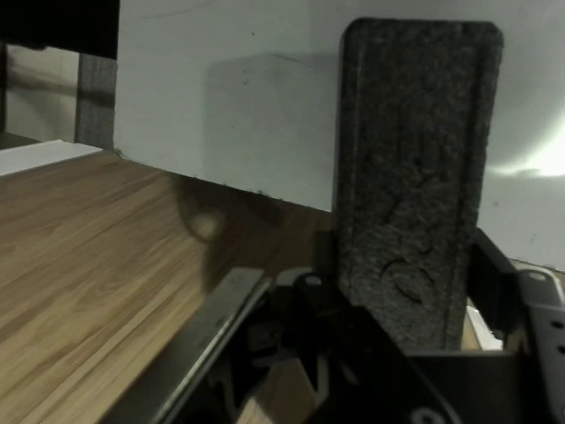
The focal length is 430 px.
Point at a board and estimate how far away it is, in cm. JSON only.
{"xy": [232, 83], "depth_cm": 22.4}
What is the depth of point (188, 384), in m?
0.084
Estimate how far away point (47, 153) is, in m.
1.206
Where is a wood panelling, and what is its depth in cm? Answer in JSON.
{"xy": [79, 271], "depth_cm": 68.2}
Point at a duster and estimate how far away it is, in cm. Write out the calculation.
Position in the image: (420, 142)
Edges: (334, 180), (481, 187)
Span in the image = √((481 - 334)² + (187 - 180)²) = 147 px
Real span ≈ 5.2 cm
Depth = focal length × real span / span in the image = 430 × 5.2 / 147 = 15.2 cm
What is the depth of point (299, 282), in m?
0.122
